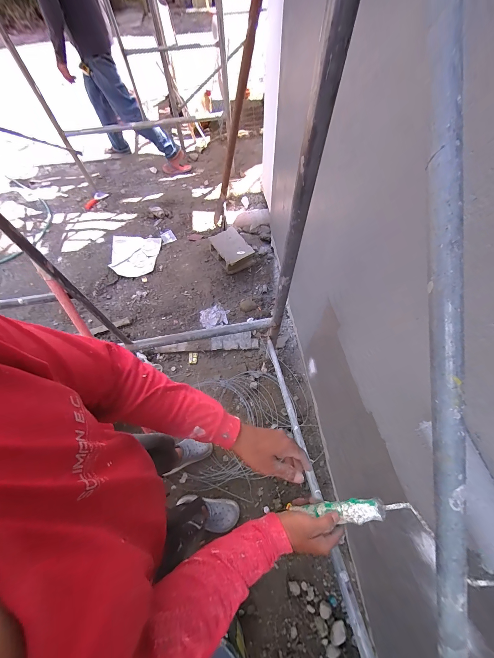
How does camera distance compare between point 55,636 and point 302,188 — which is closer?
point 55,636

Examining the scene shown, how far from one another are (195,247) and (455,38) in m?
1.804

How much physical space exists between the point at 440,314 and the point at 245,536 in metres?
0.443

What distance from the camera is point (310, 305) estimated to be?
1730 millimetres

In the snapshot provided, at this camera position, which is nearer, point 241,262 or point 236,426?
point 236,426

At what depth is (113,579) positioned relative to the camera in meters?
0.218

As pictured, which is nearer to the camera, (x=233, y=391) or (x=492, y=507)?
(x=492, y=507)

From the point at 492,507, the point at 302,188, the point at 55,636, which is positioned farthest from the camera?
the point at 302,188

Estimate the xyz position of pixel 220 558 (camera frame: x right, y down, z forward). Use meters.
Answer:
(-0.040, 0.349, 0.388)

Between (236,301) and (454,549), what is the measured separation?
1.521m

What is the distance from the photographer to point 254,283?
1726 mm

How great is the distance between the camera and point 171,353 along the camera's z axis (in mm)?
1499

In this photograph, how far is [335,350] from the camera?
131.7cm

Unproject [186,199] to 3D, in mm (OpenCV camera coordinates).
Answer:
(-510, -1090, 2144)

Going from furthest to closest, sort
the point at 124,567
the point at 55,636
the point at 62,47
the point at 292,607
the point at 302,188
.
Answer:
the point at 62,47
the point at 292,607
the point at 302,188
the point at 124,567
the point at 55,636

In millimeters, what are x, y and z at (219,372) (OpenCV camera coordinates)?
(-160, 253, 1478)

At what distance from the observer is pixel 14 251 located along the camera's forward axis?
1.731 m

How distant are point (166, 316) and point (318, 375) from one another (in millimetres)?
990

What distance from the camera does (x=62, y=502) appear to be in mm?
205

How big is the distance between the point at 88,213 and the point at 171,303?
3.748 ft

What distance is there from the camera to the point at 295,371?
4.627 feet

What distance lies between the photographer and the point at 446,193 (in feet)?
0.583

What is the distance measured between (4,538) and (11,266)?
2183 mm
